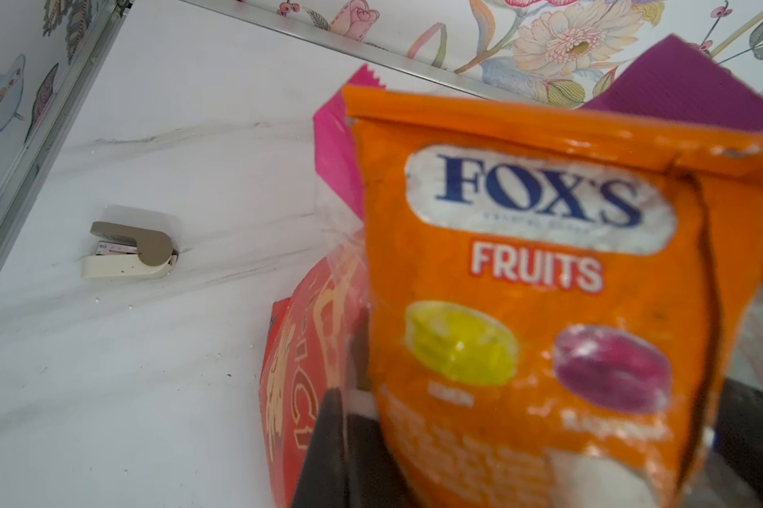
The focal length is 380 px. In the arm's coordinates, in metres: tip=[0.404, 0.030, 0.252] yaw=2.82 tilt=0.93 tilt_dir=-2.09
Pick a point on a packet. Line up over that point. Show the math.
Packet: pixel (565, 236)
Going straight down, the gripper lands at: (346, 412)
Offset right in the picture: about 0.023 m
Offset up in the picture: about 0.027 m
Picture right, in the arm's axes = (cos(yaw), sin(yaw)) = (cos(2.82), sin(2.82)) = (-0.949, 0.316)
Picture up, in the arm's axes = (-sin(yaw), cos(yaw)) = (-0.316, -0.949)
Move = offset right * picture right + offset up * picture up = 0.023 * (-0.949, 0.316) + 0.027 * (-0.316, -0.949) = (-0.030, -0.018) m
Goal = tip + move = (0.404, 0.030) + (-0.030, -0.018) = (0.374, 0.012) m
Distance to move = sqrt((-0.030)^2 + (-0.018)^2) = 0.035 m
Lined up before the move (within 0.02 m)? 0.035 >= 0.02, so no
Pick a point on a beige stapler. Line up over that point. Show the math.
Beige stapler: pixel (136, 252)
Going straight down, the gripper lands at: (346, 412)
Offset right in the picture: about -0.114 m
Offset up in the picture: about 0.095 m
Picture right, in the arm's axes = (cos(yaw), sin(yaw)) = (cos(2.82), sin(2.82)) = (-0.949, 0.316)
Picture up, in the arm's axes = (-sin(yaw), cos(yaw)) = (-0.316, -0.949)
Move = offset right * picture right + offset up * picture up = -0.114 * (-0.949, 0.316) + 0.095 * (-0.316, -0.949) = (0.078, -0.126) m
Goal = tip + move = (0.404, 0.030) + (0.078, -0.126) = (0.482, -0.096) m
Distance to move = sqrt(0.078^2 + (-0.126)^2) = 0.148 m
Lined up before the move (within 0.02 m)? 0.148 >= 0.02, so no
